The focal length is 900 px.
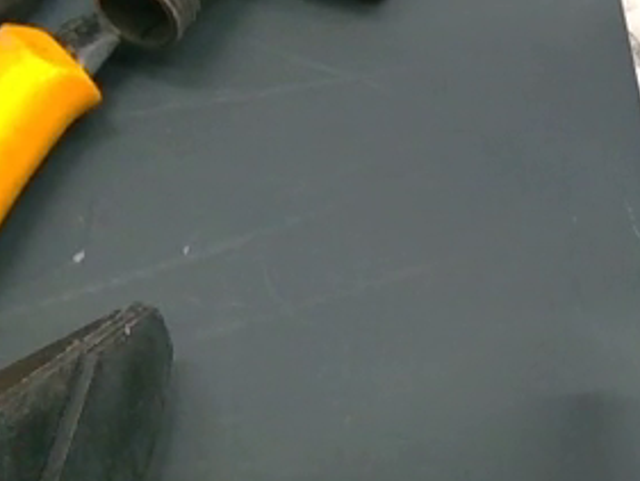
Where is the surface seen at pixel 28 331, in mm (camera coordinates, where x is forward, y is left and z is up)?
(172, 52, -16)

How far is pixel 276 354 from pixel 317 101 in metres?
0.061

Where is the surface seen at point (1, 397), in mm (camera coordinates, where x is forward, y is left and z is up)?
(109, 36, -18)

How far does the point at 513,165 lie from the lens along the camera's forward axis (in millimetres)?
190

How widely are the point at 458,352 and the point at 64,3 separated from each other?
0.403 ft

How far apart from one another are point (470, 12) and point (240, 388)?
0.356ft

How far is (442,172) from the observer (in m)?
0.189

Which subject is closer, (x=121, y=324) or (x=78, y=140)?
(x=121, y=324)

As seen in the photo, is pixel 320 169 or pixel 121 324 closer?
pixel 121 324

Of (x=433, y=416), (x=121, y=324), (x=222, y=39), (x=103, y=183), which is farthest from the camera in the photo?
(x=222, y=39)

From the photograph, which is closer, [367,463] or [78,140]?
[367,463]

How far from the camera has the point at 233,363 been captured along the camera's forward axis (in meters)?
0.167

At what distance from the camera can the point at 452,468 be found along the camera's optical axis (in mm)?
156

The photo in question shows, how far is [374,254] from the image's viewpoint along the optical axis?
17.9 cm

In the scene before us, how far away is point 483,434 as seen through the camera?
0.520 ft

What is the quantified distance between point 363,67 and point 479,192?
4.2 cm

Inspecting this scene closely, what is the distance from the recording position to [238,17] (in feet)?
0.700

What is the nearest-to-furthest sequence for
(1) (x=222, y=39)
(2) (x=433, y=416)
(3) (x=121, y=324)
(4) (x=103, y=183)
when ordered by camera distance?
1. (3) (x=121, y=324)
2. (2) (x=433, y=416)
3. (4) (x=103, y=183)
4. (1) (x=222, y=39)

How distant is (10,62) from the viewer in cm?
18.2

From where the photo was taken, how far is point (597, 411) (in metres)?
0.160

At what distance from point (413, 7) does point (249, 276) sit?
0.270 ft

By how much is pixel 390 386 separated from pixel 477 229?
1.53 inches

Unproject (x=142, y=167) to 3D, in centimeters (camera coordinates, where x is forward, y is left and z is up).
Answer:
(19.1, 3.6, 1.5)
